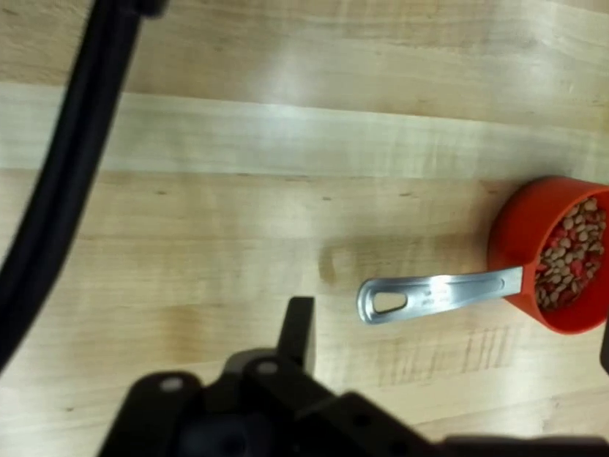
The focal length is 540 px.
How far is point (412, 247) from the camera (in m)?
0.245
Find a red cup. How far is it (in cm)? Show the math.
Location: (531, 213)
Opposite edges: (532, 317), (599, 184)
Size in the image = √((599 - 532)² + (317 - 184)²) = 149 px
Real size ≈ 6.5 cm
Distance = focal length × real size / size in the image = 540 × 6.5 / 149 = 23.6 cm
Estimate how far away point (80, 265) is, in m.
0.194
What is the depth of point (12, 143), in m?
0.175
